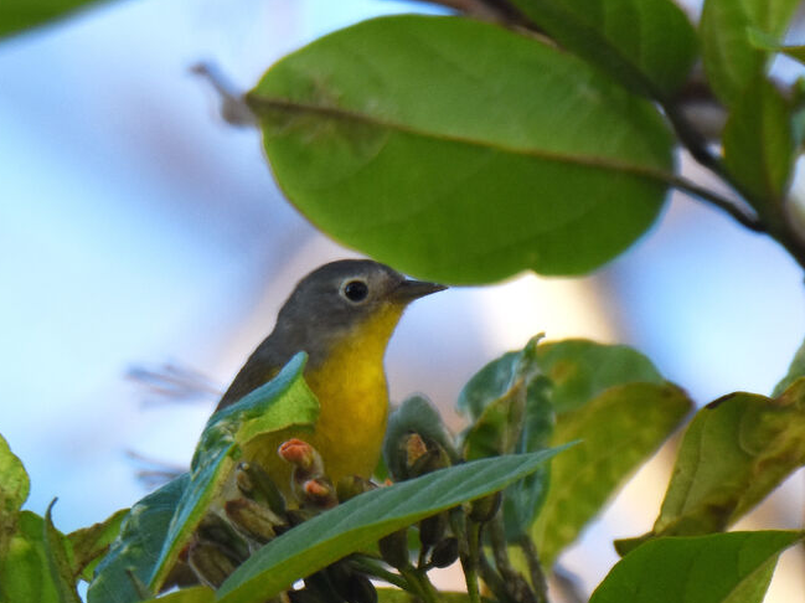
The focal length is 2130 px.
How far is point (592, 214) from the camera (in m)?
0.466
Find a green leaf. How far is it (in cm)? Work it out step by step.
Position in the image: (460, 148)
Edges: (251, 102), (666, 190)
Apparent size = sqrt((666 - 251)**2 + (190 - 102)**2) = 424 px
True size ~ 9.0 cm
Distance from the camera = focal length * true size / apparent size = 2130 * 9.0 / 424 = 45.2 cm
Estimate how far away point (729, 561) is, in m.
0.360
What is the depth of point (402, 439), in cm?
39.1
